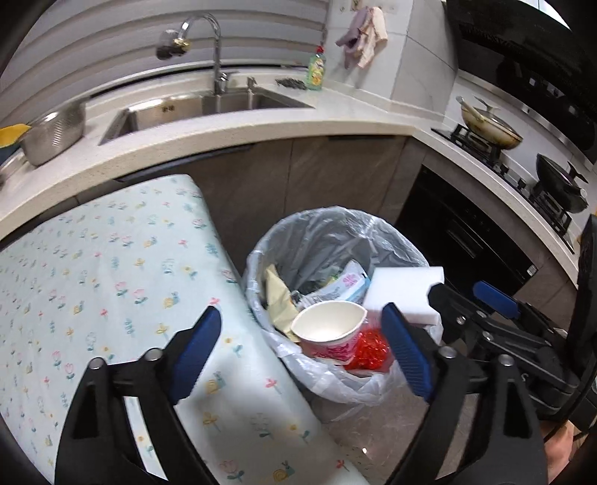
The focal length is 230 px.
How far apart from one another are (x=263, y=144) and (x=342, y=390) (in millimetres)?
474

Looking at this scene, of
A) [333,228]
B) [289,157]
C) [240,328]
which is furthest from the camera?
[289,157]

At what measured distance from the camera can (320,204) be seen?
734mm

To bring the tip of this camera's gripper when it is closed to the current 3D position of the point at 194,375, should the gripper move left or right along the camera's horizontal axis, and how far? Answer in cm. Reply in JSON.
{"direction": "left", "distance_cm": 4.4}

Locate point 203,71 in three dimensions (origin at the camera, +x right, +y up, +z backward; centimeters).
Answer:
(-39.2, 69.6, -68.6)

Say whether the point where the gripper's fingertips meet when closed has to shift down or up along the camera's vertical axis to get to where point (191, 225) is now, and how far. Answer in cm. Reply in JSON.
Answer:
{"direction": "up", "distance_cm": 5.8}

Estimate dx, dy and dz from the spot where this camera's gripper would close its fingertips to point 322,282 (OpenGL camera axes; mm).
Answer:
(45, -42, -308)

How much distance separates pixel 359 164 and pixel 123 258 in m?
0.69

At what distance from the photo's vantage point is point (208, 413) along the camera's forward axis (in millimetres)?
139

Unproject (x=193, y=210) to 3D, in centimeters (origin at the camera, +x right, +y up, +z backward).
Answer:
(-15.4, 4.6, -30.6)

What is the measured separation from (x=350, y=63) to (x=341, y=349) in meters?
1.05

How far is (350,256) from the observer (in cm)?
39.3

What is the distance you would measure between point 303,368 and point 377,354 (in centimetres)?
12.3

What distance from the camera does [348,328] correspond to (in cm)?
23.5

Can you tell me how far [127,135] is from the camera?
351 millimetres

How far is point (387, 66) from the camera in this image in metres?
0.66

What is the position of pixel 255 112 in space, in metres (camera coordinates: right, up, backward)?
(-0.104, 0.306, -0.474)

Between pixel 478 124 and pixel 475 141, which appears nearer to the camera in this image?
pixel 478 124

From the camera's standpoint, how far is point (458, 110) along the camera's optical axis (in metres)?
0.91

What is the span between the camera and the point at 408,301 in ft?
0.81

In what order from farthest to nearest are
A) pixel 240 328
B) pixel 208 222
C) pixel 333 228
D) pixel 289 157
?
1. pixel 289 157
2. pixel 333 228
3. pixel 208 222
4. pixel 240 328

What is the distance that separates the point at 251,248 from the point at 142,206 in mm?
412

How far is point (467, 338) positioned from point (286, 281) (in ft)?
1.16

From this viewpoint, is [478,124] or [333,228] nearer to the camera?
[333,228]

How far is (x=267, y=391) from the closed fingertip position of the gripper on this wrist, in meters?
0.10

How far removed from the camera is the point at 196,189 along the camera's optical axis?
0.35m
